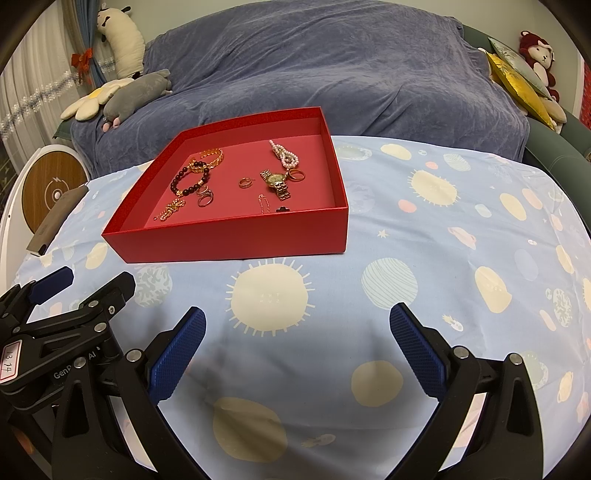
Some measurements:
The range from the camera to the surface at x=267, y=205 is 23.7 centimeters.
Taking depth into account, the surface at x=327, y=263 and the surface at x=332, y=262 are 0.4 centimeters apart.
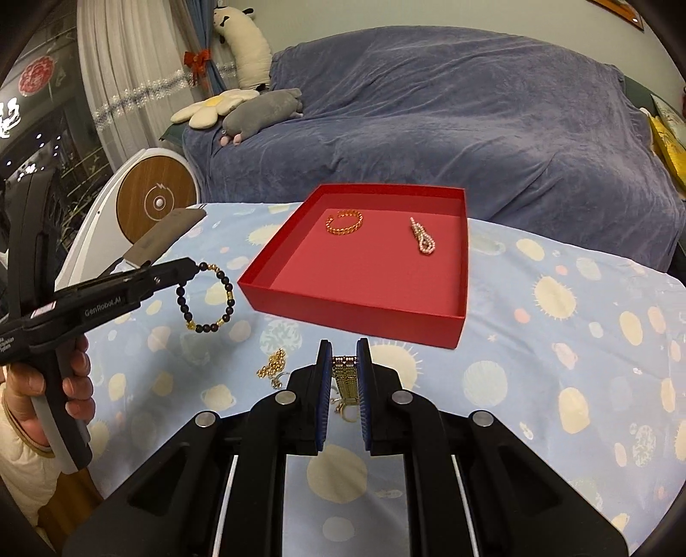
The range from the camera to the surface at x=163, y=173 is 93.7 centimeters.
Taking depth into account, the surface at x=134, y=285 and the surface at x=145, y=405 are 21.7 centimeters apart.
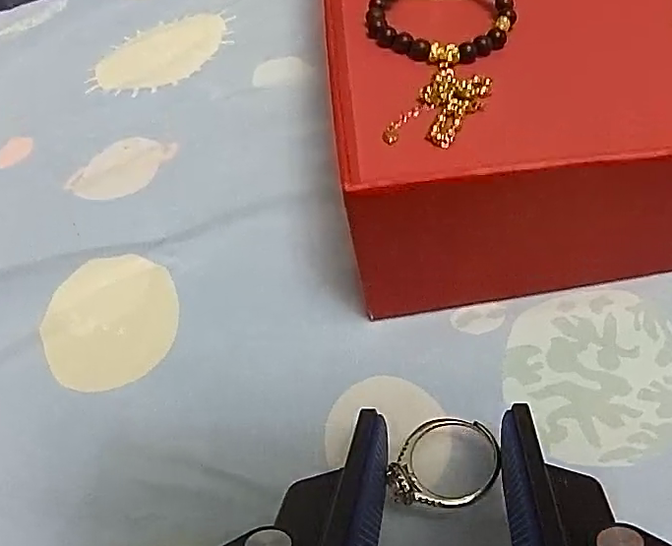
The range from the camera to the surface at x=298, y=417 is 14.5 centimeters.
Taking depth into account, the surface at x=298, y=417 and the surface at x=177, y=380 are 3.5 centimeters apart.
